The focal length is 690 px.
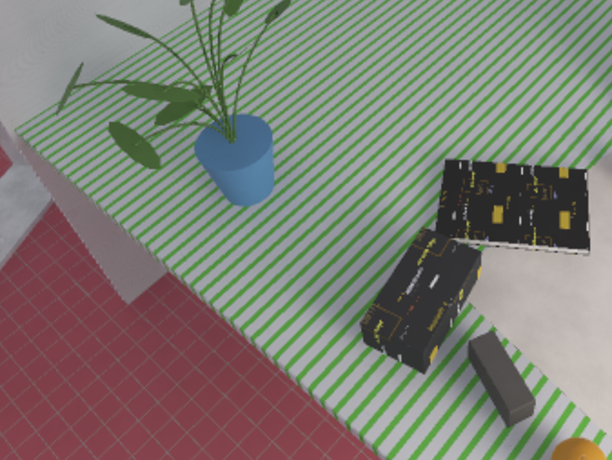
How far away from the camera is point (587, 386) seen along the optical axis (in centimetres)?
85.6

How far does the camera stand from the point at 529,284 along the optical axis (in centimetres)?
95.2

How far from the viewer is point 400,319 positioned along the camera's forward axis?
89.1cm

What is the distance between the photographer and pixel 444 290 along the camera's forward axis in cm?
90.4

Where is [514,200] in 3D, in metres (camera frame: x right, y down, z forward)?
(0.319, -0.042, 1.022)

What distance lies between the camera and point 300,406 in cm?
156.9

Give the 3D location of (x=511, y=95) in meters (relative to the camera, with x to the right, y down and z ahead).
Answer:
(0.364, -0.237, 1.173)

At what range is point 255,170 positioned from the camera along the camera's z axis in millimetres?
1042

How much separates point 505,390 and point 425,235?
237 mm

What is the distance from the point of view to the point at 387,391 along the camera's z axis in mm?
903

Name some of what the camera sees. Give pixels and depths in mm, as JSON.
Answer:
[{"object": "box", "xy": [422, 299], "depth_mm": 902}, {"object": "book", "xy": [514, 206], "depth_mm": 1017}, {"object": "block", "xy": [502, 379], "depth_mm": 834}]

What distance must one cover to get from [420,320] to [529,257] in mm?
213

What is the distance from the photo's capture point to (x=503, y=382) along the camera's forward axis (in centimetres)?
83.1
